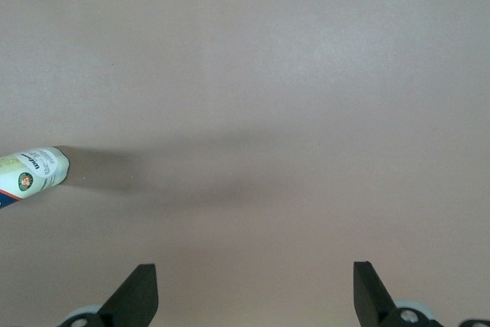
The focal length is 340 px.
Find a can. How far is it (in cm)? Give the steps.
Location: (28, 171)
Edge pixels: (20, 152), (37, 192)
Span in pixels = √((37 − 20)² + (192 − 152)²) = 43 px
Real span ≈ 6.8 cm
Depth = focal length × real span ÷ span in pixels = 340 × 6.8 ÷ 43 = 53.8 cm
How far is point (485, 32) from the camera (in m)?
0.574
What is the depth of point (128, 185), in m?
0.620
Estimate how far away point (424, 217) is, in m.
0.633
